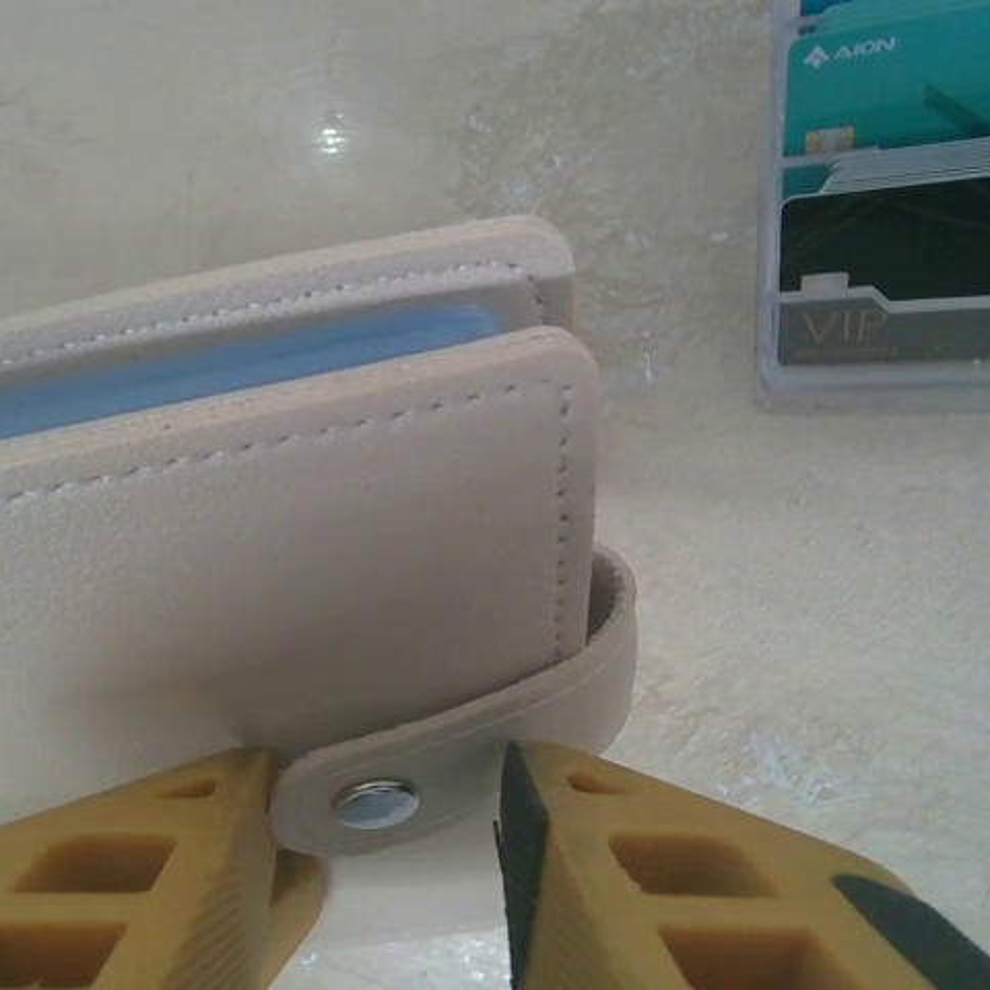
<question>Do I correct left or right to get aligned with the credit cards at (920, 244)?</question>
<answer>right</answer>
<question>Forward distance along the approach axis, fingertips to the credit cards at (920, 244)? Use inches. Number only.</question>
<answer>5</answer>
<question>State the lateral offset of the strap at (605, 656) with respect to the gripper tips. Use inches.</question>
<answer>right 1</answer>
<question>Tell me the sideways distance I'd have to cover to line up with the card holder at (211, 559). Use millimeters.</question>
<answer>left 16</answer>
